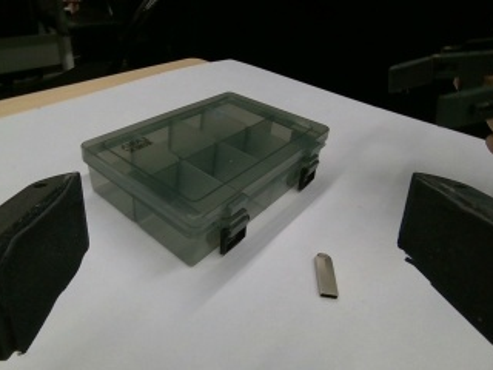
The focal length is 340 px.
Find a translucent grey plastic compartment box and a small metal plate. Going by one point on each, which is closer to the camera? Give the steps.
Translucent grey plastic compartment box: at (193, 168), depth ≈ 26.9 cm
Small metal plate: at (327, 285), depth ≈ 23.6 cm
Compare the depths: 23.6 < 26.9
Closer to the camera: small metal plate
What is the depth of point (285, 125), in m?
0.365
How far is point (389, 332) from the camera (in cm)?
21.6
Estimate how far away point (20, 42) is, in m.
1.518
